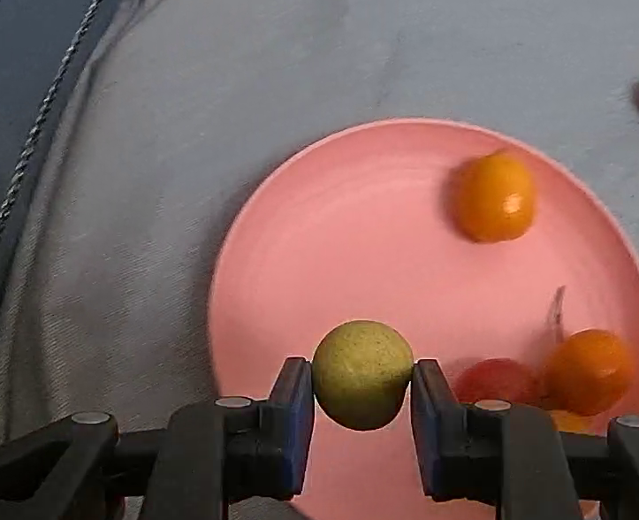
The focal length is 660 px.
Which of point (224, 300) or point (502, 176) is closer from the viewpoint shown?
point (224, 300)

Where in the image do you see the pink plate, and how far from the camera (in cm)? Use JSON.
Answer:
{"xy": [294, 244], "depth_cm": 28.1}

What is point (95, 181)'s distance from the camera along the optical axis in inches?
10.61

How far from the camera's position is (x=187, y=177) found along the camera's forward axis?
0.289 meters

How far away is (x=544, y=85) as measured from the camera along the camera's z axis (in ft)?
1.156

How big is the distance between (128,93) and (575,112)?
0.242 m

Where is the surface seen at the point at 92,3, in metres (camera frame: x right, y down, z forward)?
(-0.114, -0.124, 0.293)

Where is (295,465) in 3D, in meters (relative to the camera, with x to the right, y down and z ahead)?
(-0.004, 0.033, 0.103)

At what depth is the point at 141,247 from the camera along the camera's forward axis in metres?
0.270

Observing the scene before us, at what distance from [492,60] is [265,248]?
182 millimetres

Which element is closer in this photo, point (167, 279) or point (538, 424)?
point (538, 424)

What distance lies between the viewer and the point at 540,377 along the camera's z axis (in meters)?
0.271

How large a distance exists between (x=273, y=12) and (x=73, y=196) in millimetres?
152

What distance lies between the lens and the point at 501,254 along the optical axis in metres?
0.298

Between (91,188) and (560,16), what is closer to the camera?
(91,188)

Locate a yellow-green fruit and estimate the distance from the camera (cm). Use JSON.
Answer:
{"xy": [361, 375], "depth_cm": 13.6}

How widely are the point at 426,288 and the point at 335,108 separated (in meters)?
0.104

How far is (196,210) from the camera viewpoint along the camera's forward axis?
28.5 centimetres

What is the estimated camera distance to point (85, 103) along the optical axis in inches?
11.15
